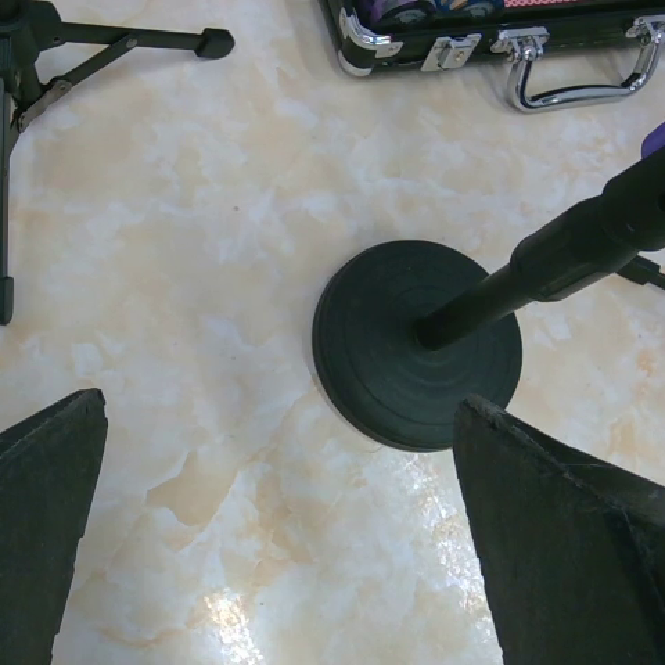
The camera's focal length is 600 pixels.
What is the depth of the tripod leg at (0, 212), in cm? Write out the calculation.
Real span ≈ 10.6 cm
Endpoints: (0, 78), (0, 324)
Span in pixels = 324 - 78 = 246 px
Depth = focal length · real span / span in pixels = 600 · 10.6 / 246 = 25.9 cm
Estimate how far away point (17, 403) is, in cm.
27.1
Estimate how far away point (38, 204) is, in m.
0.297
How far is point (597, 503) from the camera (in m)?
0.082
